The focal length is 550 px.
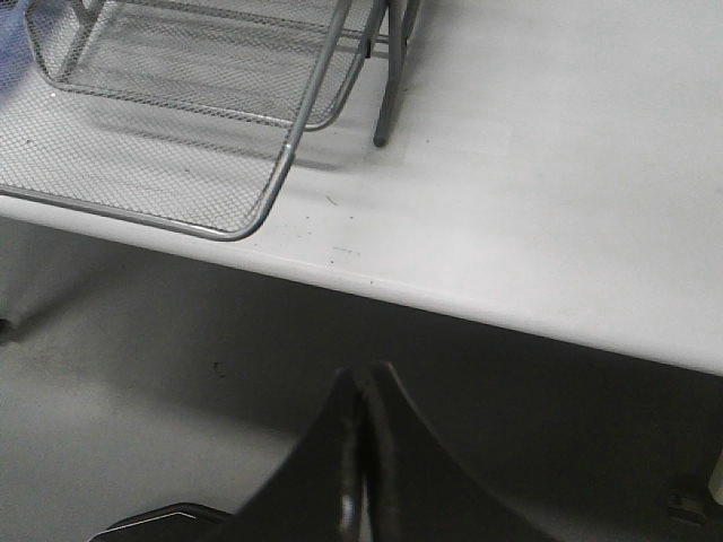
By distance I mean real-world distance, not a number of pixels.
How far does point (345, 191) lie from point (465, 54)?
0.519ft

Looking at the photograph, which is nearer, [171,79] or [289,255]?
[289,255]

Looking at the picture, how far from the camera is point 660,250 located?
0.372 m

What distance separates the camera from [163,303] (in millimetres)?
1236

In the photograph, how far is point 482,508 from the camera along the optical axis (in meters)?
0.065

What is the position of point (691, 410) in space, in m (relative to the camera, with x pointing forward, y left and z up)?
(1.015, -0.604, -0.276)

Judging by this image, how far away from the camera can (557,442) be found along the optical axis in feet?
3.362

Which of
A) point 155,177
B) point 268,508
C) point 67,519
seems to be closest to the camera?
point 268,508

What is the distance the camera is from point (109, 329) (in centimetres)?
122.7

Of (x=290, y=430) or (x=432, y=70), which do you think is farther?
(x=290, y=430)

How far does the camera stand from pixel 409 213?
15.75 inches

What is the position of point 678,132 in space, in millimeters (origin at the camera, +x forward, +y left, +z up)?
(408, -233, 91)

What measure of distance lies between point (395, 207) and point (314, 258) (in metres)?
0.070

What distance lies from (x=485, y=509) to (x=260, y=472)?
1092 millimetres

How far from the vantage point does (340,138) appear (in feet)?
1.420

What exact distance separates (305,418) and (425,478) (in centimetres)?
107.4

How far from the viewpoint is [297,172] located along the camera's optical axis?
0.424m

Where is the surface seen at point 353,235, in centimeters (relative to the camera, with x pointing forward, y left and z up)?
(39.7, 0.3, 1.6)

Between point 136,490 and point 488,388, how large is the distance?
707 millimetres

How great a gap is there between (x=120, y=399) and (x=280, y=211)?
3.044 feet

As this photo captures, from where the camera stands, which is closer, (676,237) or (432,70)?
(676,237)

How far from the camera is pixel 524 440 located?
40.67 inches

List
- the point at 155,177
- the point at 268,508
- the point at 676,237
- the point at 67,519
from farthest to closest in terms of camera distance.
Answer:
the point at 67,519 > the point at 155,177 > the point at 676,237 > the point at 268,508
